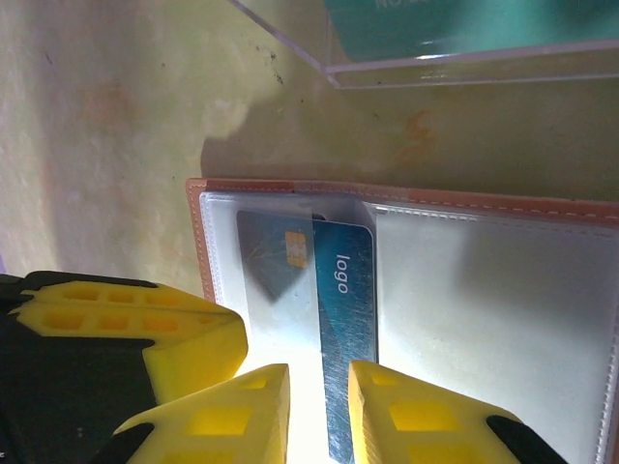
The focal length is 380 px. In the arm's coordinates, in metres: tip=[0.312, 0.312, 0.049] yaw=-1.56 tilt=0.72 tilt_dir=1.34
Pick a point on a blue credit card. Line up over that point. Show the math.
Blue credit card: pixel (343, 319)
Where the gripper would land: (365, 344)
Offset right in the image ≈ -0.007 m
Offset up in the image ≈ 0.005 m
Image right, in the arm's axes = (cos(yaw), sin(yaw)) = (cos(-1.56), sin(-1.56)) = (0.011, -1.000)
Image up, in the arm's axes = (-sin(yaw), cos(yaw)) = (1.000, 0.011)
Move = offset right · image right + offset up · image up = -0.007 · (0.011, -1.000) + 0.005 · (1.000, 0.011) = (0.005, 0.007) m
Target = tip + move = (0.312, 0.312) + (0.005, 0.007) = (0.317, 0.319) m
Distance to move = √(0.005² + 0.007²) = 0.009 m
Lined up already (within 0.02 m)? 0.009 < 0.02, so yes
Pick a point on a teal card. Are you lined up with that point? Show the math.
Teal card: pixel (426, 24)
Where the gripper would land: (365, 344)
Offset right in the image ≈ 0.010 m
Offset up in the image ≈ 0.082 m
Image right, in the arm's axes = (cos(yaw), sin(yaw)) = (cos(-1.56), sin(-1.56)) = (0.011, -1.000)
Image up, in the arm's axes = (-sin(yaw), cos(yaw)) = (1.000, 0.011)
Move = offset right · image right + offset up · image up = 0.010 · (0.011, -1.000) + 0.082 · (1.000, 0.011) = (0.082, -0.009) m
Target = tip + move = (0.312, 0.312) + (0.082, -0.009) = (0.394, 0.303) m
Distance to move = √(0.082² + (-0.009)²) = 0.082 m
Lined up (within 0.02 m)? 0.082 ≥ 0.02, so no
